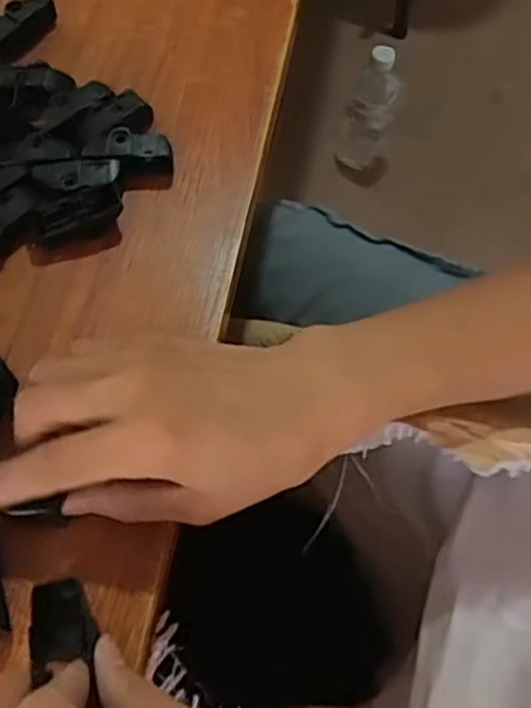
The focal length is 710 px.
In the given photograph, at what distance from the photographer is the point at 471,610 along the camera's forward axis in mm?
377

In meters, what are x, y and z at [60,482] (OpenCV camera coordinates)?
(-0.073, 0.045, 0.255)

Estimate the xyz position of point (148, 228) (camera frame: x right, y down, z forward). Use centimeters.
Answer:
(-5.9, -6.3, 35.1)

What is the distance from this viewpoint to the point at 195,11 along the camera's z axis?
406 mm

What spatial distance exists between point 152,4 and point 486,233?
108.7 cm

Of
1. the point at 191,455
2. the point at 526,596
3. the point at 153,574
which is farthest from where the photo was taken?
the point at 526,596

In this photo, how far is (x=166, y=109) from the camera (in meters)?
0.38

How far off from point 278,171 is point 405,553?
33.32 inches

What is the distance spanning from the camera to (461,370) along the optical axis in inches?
12.15

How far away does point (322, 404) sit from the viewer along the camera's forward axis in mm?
279

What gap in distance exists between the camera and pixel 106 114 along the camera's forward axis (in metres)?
0.35

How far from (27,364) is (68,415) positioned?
0.226 ft

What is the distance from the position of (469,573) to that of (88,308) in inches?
9.02

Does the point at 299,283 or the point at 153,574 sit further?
the point at 299,283

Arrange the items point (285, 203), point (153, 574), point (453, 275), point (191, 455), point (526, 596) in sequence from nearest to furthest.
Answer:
1. point (191, 455)
2. point (153, 574)
3. point (526, 596)
4. point (453, 275)
5. point (285, 203)

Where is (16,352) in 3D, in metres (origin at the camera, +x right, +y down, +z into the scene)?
(-0.113, -0.001, 0.317)

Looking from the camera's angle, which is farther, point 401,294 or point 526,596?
point 401,294

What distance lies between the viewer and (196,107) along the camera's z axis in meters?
0.38

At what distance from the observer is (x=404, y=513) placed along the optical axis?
1.712ft

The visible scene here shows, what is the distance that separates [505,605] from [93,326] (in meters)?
0.23

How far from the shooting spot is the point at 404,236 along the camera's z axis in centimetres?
136.8

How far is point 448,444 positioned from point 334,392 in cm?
7.7

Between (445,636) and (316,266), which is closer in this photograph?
(445,636)
